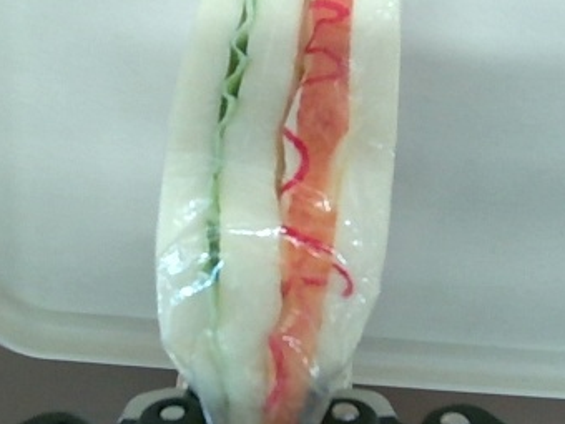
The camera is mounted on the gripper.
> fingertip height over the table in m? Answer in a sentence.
The drop is 0.117 metres.
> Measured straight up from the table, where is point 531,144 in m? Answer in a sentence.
It's 0.000 metres up.
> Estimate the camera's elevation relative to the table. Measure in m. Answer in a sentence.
The camera is at 0.254 metres.
